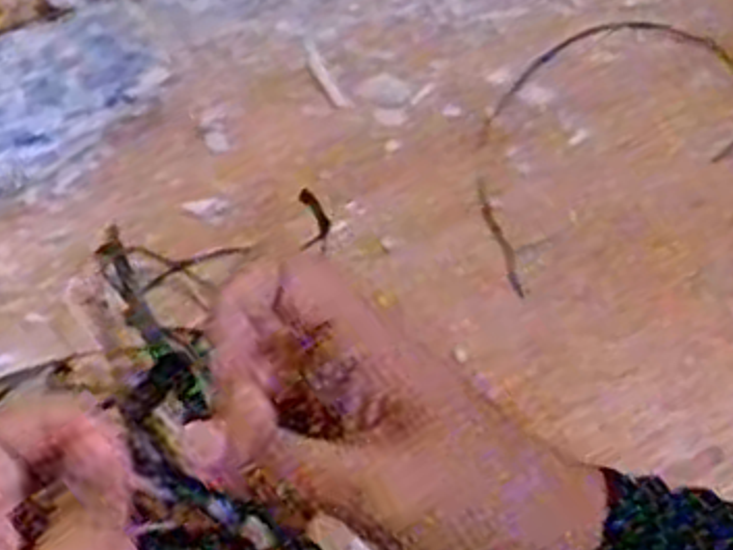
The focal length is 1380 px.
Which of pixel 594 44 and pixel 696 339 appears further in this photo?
pixel 594 44

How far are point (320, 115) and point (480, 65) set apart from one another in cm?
7.9

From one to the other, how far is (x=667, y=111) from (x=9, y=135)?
28.3 cm

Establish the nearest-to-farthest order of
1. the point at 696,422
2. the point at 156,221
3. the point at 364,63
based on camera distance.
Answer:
the point at 696,422
the point at 156,221
the point at 364,63

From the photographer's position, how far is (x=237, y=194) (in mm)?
573

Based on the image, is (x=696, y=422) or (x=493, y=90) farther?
(x=493, y=90)

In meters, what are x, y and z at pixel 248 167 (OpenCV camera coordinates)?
(-0.050, -0.045, 0.582)

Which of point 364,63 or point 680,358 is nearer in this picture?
point 680,358

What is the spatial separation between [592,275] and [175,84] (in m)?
0.203

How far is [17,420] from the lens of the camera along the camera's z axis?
378mm

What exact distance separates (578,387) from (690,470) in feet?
0.171

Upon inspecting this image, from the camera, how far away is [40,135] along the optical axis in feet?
1.889

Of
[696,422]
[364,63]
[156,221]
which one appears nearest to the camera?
[696,422]

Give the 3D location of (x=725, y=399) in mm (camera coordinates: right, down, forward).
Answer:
(137, 48, 520)

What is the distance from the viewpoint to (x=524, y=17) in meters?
0.649

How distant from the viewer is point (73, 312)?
0.540 meters

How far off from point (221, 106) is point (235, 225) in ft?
0.226

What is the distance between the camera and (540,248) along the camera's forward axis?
559mm

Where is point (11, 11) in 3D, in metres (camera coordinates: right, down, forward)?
(-0.156, -0.116, 0.616)

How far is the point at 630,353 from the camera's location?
1.747 feet

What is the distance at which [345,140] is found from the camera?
0.593 m

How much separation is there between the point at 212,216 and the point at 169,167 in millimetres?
36

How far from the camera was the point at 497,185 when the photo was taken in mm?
578
